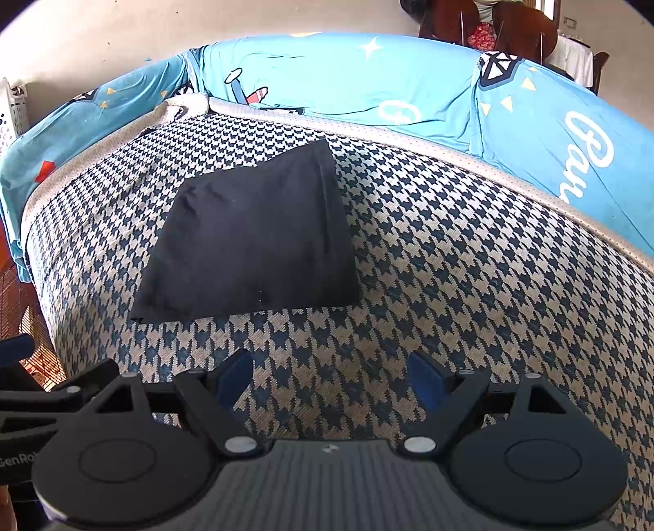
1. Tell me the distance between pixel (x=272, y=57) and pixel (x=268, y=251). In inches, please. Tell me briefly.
Around 19.6 in.
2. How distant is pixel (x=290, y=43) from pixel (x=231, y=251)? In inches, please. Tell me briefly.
Looks like 19.0 in.
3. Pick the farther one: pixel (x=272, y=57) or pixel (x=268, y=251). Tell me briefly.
Farther: pixel (x=272, y=57)
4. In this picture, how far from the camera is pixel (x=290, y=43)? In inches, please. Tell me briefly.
The camera is 18.1 in from pixel (x=290, y=43).
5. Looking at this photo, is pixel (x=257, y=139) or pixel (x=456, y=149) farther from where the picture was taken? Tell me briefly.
Looks like pixel (x=257, y=139).
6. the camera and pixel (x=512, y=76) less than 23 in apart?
Yep
